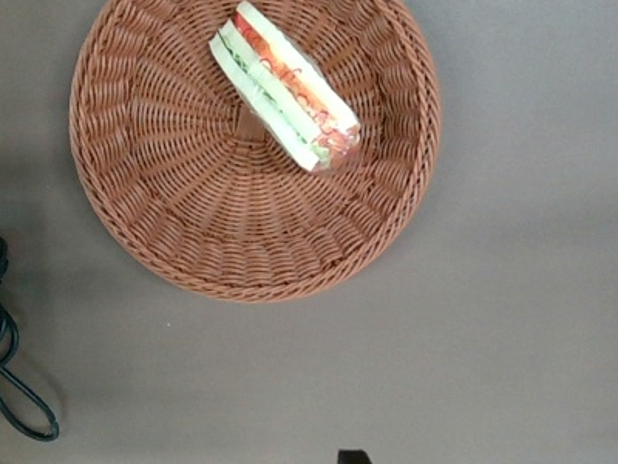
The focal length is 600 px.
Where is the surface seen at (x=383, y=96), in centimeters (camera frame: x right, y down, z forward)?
(6.2, -11.4, 51.0)

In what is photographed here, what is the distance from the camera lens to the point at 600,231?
574 millimetres

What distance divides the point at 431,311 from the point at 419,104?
0.696 feet

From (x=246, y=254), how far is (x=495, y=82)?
26.0 centimetres

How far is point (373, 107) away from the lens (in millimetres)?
512

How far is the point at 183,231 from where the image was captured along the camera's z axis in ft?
1.73

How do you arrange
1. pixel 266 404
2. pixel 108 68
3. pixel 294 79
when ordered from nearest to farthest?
pixel 294 79, pixel 108 68, pixel 266 404

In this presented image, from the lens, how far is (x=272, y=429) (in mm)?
622

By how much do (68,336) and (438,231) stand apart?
1.218ft

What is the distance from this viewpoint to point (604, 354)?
61.5 cm

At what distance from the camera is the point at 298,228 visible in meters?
0.54

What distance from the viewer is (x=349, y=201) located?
0.53 metres

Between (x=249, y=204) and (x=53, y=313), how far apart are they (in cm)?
22.7

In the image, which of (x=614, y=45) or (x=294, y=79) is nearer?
(x=294, y=79)

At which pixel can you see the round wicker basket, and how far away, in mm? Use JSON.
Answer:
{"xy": [153, 232], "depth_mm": 511}

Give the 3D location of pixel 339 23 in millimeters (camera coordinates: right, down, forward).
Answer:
(24, -169, 489)

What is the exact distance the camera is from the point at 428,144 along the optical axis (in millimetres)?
479

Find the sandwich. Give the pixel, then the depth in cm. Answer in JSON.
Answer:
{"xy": [285, 85], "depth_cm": 42.2}

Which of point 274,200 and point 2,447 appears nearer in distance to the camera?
point 274,200
